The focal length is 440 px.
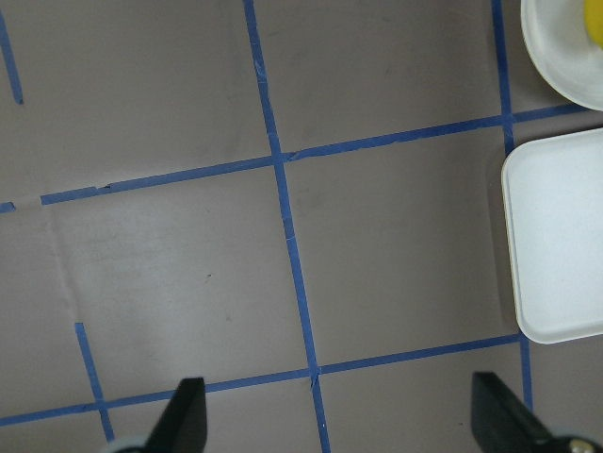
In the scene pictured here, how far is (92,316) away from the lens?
47.9 centimetres

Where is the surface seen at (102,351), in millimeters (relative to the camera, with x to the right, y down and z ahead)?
(-224, 139, 486)

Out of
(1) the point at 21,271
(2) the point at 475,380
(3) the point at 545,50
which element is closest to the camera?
(2) the point at 475,380

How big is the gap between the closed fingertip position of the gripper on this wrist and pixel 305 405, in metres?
0.371

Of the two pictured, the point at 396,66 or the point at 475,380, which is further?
the point at 396,66

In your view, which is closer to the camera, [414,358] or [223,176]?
[223,176]

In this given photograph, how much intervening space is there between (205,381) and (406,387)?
227 mm

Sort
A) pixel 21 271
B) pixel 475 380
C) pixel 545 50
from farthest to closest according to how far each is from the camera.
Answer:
pixel 21 271, pixel 545 50, pixel 475 380

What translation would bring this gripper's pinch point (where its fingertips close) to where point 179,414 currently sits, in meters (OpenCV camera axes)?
(-0.046, -0.006, -0.040)

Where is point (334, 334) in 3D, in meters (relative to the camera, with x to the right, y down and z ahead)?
(0.034, 0.120, 0.486)

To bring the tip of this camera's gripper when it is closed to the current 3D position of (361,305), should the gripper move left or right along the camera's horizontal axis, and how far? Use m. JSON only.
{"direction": "right", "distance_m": 0.051}

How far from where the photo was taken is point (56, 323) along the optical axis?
0.480 metres

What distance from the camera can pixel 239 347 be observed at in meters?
0.487

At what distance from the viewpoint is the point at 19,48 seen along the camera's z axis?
42.8cm

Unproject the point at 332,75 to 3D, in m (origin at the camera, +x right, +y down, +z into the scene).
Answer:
(0.028, -0.149, 0.435)

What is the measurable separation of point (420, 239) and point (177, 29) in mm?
323

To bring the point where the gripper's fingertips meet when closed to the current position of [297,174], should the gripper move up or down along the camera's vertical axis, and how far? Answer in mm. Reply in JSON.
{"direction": "up", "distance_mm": 112}

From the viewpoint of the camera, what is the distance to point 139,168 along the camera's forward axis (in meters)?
0.450

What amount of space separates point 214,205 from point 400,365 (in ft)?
0.893

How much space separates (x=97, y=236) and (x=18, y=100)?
155 millimetres

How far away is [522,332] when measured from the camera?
0.487m

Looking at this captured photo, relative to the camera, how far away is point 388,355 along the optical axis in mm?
491

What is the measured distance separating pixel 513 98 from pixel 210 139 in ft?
1.010

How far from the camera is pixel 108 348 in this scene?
48.6 cm

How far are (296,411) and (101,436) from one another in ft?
0.749

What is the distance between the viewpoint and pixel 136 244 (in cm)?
46.4

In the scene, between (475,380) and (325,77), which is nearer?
(475,380)
